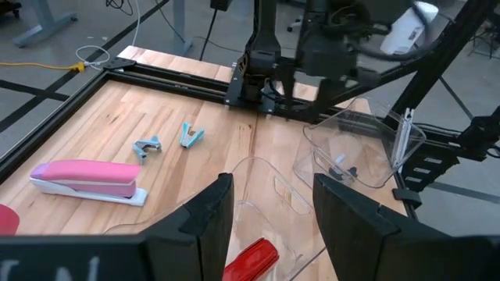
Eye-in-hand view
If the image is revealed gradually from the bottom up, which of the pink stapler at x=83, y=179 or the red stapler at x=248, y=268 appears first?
The red stapler.
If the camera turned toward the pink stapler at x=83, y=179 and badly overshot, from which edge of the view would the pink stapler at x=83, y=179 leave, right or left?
Right.
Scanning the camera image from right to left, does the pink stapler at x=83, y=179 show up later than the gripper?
Yes.
